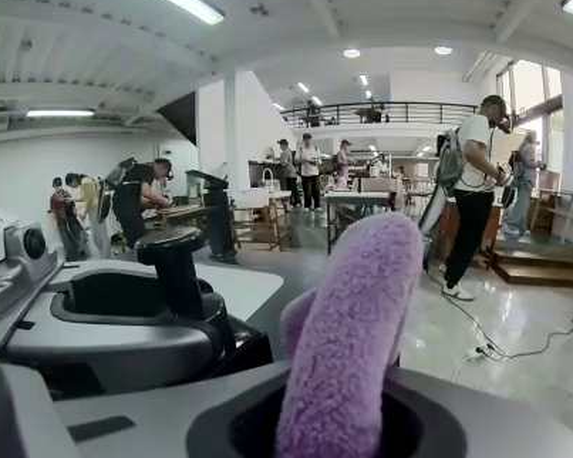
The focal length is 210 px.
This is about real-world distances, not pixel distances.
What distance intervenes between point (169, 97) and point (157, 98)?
0.324 meters

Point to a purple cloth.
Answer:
[347,330]

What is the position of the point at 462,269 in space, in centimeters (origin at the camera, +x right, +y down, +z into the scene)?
(142.6, 30.7, 135.9)

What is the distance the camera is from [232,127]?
10.184 ft

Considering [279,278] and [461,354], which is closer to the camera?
[279,278]

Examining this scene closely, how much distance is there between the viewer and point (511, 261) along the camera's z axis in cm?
155.9

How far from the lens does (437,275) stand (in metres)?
1.839

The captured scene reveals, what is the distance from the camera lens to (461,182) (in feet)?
3.982

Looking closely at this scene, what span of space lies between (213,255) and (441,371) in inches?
49.06

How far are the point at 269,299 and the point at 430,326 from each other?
144.3 centimetres

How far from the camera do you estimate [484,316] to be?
3.620ft

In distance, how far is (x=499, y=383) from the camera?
0.585 m

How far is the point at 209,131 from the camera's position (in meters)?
3.838

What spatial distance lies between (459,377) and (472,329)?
0.491 m

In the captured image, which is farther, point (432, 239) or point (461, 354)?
point (432, 239)

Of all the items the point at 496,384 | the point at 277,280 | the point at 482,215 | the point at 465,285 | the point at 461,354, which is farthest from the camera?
the point at 465,285

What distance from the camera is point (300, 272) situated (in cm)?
41.3

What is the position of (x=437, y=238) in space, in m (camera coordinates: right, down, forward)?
(1.845, 0.079, 2.234)
